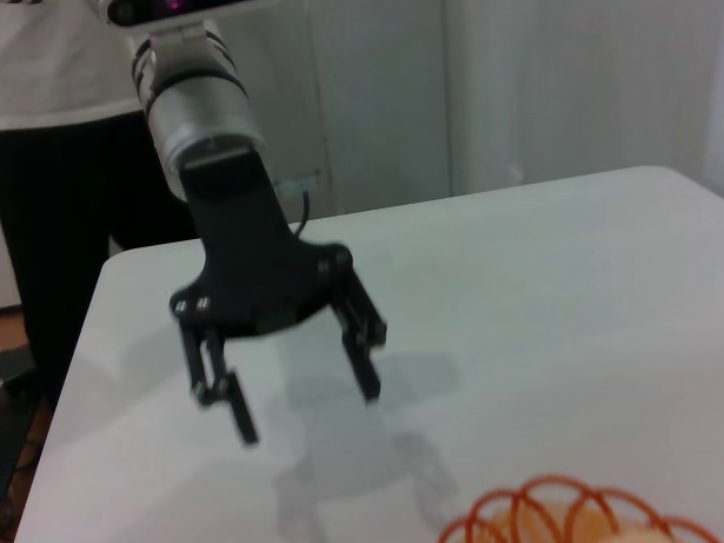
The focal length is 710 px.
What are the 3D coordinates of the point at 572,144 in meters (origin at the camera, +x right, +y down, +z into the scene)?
(0.316, -0.191, 1.072)

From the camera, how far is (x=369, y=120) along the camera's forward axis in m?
1.610

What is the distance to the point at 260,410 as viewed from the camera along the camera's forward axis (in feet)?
1.583

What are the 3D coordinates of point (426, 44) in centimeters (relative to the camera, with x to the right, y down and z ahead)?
(14.0, -49.3, 155.4)

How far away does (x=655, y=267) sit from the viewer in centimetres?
60.7

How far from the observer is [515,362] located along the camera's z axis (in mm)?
506

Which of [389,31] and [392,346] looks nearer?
[392,346]

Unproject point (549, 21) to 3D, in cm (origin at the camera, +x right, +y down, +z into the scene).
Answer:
(28.0, -37.3, 107.3)

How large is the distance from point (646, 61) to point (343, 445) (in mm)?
641

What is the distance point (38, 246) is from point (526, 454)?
0.862 metres

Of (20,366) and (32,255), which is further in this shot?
(20,366)

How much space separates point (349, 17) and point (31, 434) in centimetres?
105.4

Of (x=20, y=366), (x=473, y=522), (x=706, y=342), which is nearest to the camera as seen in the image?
(x=473, y=522)

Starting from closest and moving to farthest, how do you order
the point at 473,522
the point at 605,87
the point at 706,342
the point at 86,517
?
the point at 473,522 → the point at 86,517 → the point at 706,342 → the point at 605,87

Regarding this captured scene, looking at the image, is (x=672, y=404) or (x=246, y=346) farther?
(x=246, y=346)

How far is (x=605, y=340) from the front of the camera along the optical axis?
52.1 centimetres

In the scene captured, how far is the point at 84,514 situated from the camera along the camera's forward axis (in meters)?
0.414

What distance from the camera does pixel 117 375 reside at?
532mm

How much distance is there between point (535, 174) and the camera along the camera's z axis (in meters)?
1.233

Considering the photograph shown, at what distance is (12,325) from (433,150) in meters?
1.145

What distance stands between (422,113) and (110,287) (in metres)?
1.105

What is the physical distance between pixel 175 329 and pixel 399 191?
1.182m

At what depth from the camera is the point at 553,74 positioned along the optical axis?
1088 mm
